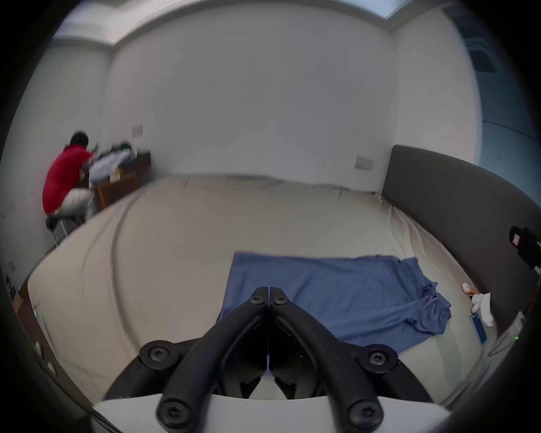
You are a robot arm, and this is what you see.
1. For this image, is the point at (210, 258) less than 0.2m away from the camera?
no
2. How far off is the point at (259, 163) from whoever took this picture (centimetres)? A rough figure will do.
126cm
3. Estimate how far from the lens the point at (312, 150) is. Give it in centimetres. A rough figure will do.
119cm
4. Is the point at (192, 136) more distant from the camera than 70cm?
yes
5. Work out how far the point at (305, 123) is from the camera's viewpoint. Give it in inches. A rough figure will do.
43in
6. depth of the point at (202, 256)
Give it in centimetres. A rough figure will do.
44cm
